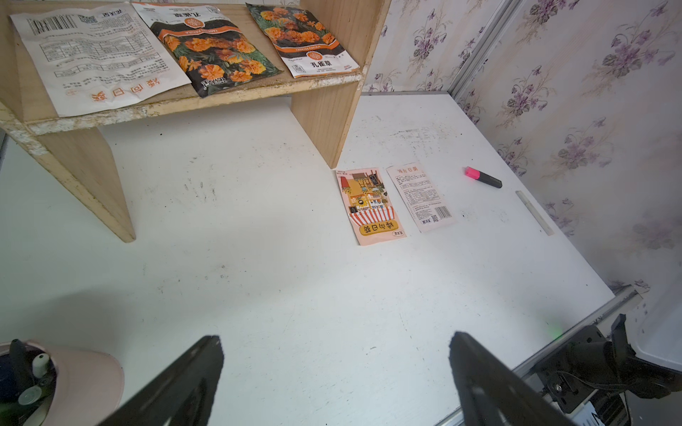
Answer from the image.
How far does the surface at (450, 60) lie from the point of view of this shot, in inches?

I'd estimate 31.9 inches.

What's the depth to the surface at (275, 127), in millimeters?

Approximately 563 millimeters.

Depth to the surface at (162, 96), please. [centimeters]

Depth: 24.2 centimeters.

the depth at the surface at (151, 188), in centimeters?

Its depth is about 41.9 centimeters.

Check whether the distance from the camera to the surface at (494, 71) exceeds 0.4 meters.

Yes.

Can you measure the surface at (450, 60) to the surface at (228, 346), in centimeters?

Best guess: 97.2 centimeters.

